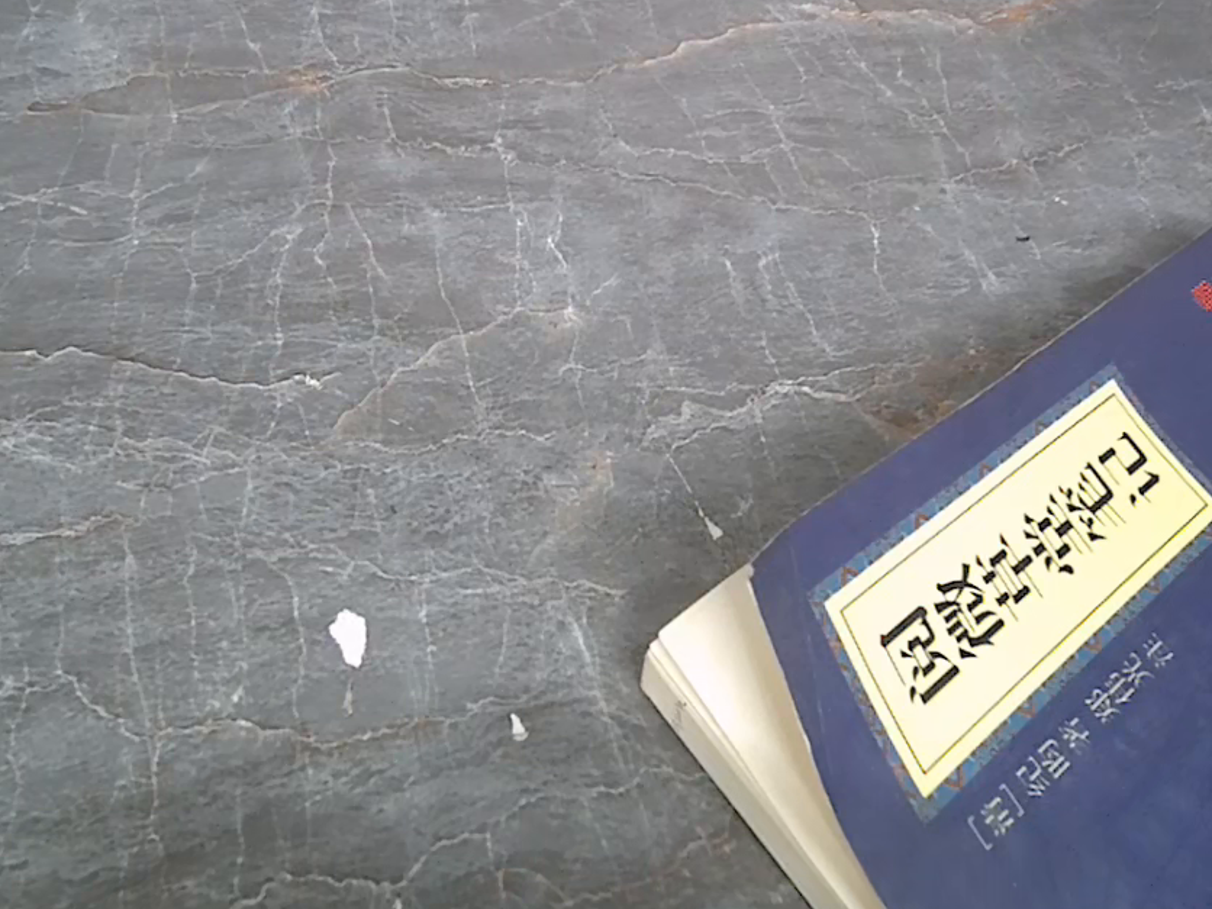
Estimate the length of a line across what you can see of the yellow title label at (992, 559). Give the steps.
Real span ≈ 3.1 cm
Edge pixels: (945, 505), (1073, 653)
Span in pixels = √((1073 - 945)² + (653 - 505)²) = 196 px
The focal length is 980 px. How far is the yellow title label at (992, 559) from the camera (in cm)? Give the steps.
Distance = focal length · real span / span in pixels = 980 · 3.1 / 196 = 15.5 cm
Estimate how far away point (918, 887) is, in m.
0.14
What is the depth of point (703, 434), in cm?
20.3
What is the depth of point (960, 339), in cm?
22.2
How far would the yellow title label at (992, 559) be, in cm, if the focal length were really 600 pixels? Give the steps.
Distance = focal length · real span / span in pixels = 600 · 3.1 / 196 = 9.5 cm
